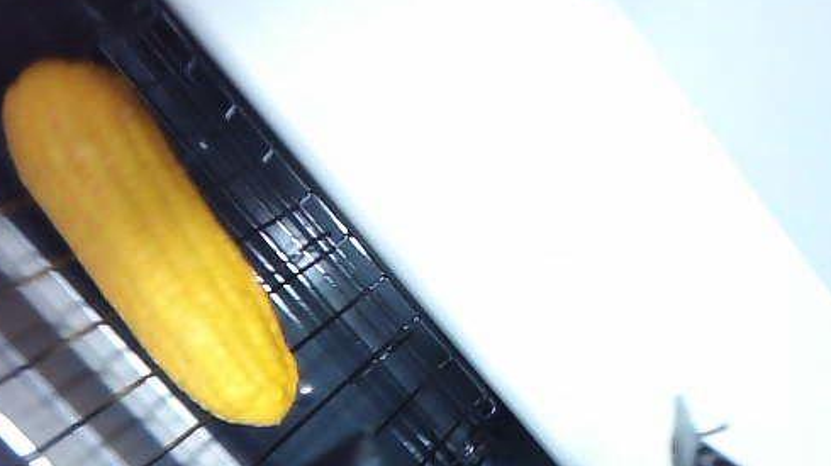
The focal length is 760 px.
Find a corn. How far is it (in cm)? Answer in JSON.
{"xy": [146, 238], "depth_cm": 23.4}
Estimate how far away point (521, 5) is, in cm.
27.2
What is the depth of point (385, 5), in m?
0.216
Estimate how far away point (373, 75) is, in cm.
20.1
